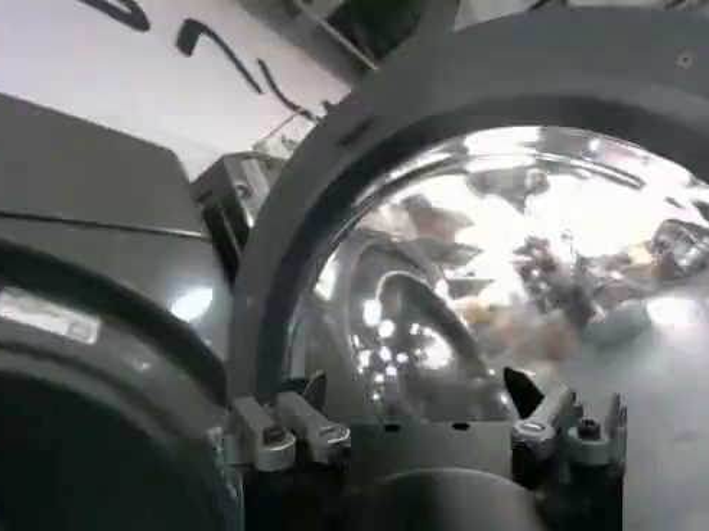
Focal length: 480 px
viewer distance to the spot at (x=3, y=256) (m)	0.373
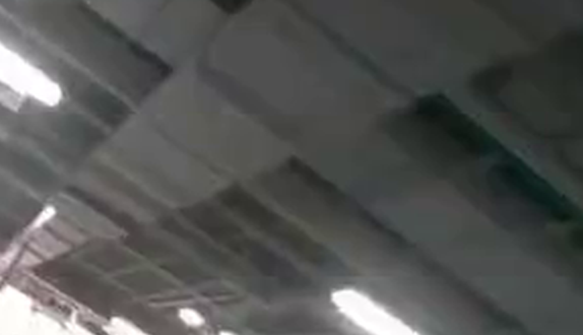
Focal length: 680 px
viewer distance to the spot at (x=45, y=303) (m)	9.247
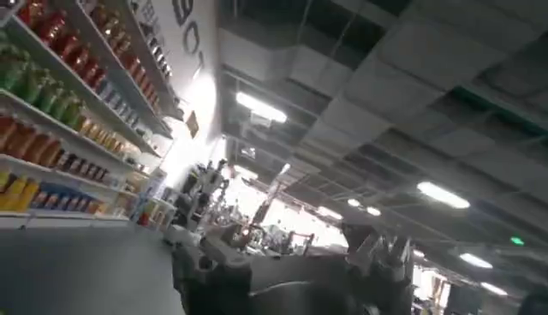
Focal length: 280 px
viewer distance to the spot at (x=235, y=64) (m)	6.259
